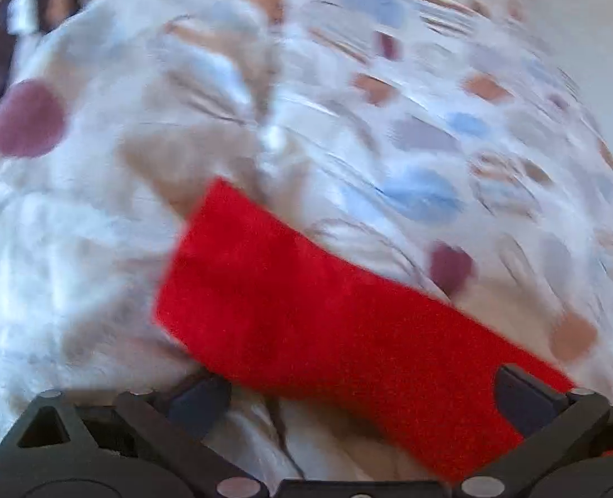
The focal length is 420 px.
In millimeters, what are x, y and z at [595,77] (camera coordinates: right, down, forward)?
(1006, -639, 1136)

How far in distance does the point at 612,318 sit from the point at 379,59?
41.6 cm

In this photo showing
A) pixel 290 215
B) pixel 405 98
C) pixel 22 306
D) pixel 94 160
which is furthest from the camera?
pixel 405 98

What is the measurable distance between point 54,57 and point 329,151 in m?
0.201

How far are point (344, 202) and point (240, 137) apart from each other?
0.266 feet

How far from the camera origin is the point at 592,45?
112.8cm

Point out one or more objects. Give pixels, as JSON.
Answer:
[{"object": "red sleeve", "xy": [313, 313]}]

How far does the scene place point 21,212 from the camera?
0.129m

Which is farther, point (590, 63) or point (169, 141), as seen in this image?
point (590, 63)

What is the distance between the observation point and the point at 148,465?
0.063 metres

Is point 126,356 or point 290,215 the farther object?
point 290,215

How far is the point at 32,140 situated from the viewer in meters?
0.146

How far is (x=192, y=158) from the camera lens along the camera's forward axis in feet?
0.663

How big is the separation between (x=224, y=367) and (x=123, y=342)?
36 mm

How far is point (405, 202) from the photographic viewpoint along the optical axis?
297mm

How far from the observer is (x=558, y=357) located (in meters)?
0.283

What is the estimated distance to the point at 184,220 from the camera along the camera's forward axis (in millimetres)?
177

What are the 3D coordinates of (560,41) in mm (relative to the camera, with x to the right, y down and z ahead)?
(922, -807, 1215)
